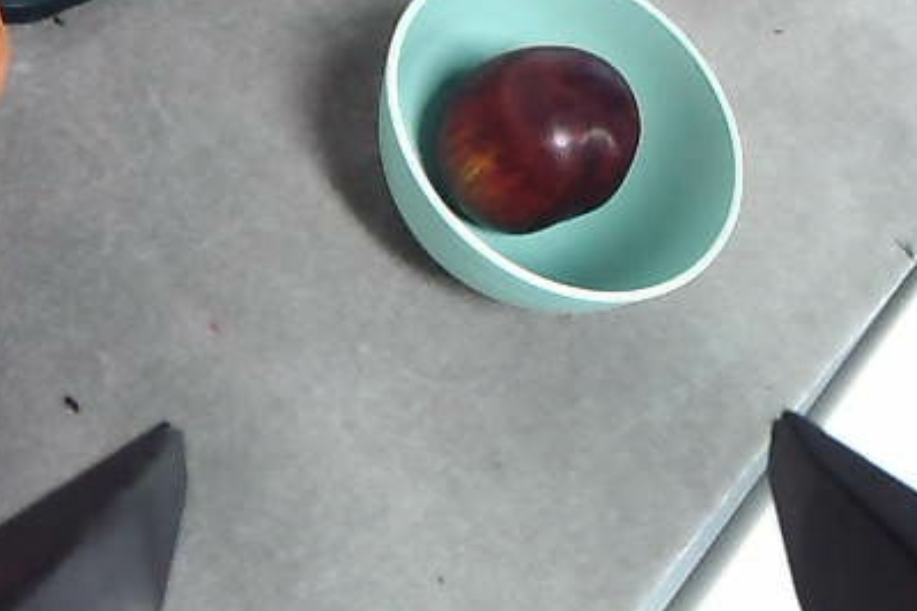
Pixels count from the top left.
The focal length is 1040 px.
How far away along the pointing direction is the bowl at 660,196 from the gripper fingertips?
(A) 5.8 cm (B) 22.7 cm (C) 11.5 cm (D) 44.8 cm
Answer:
(B) 22.7 cm
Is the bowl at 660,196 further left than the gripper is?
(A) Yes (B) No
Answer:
(B) No
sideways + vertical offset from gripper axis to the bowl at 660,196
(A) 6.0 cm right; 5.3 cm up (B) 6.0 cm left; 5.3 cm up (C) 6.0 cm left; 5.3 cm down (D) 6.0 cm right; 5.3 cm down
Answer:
(D) 6.0 cm right; 5.3 cm down
